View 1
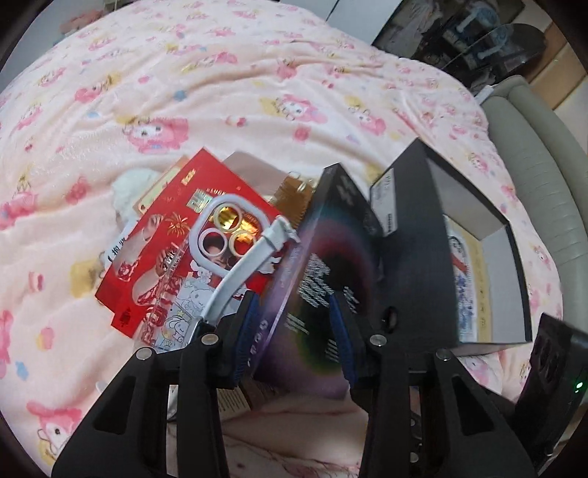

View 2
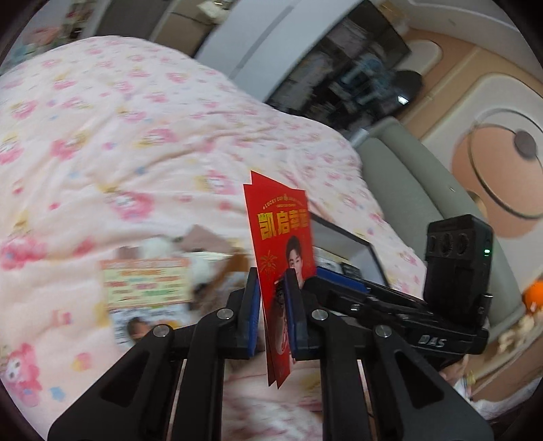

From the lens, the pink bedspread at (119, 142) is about 30 centimetres away.
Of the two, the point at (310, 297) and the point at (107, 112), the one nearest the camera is the point at (310, 297).
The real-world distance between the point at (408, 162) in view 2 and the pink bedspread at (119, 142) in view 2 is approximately 139 centimetres.
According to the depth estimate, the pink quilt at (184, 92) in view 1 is 24 centimetres from the camera.
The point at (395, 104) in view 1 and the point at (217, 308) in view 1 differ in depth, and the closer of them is the point at (217, 308) in view 1.
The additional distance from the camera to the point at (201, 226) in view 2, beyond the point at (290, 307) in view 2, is 25 centimetres.
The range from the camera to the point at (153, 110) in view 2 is 43 centimetres.
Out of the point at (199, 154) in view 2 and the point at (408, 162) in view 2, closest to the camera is the point at (199, 154) in view 2.
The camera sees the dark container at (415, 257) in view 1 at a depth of 18 centimetres.
